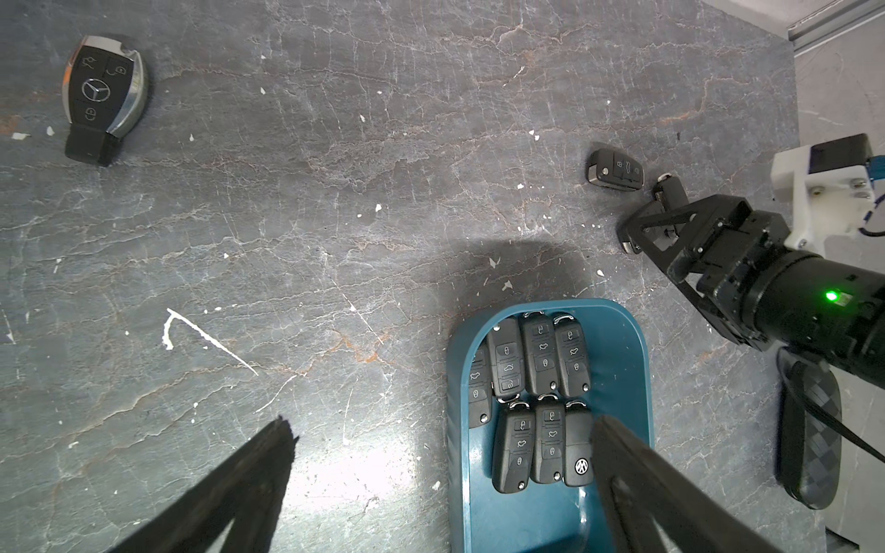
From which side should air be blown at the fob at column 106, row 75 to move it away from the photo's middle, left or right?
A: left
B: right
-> B
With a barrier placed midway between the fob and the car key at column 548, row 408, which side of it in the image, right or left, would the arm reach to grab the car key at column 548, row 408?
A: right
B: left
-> A
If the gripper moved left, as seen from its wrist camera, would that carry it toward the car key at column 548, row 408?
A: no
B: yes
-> A
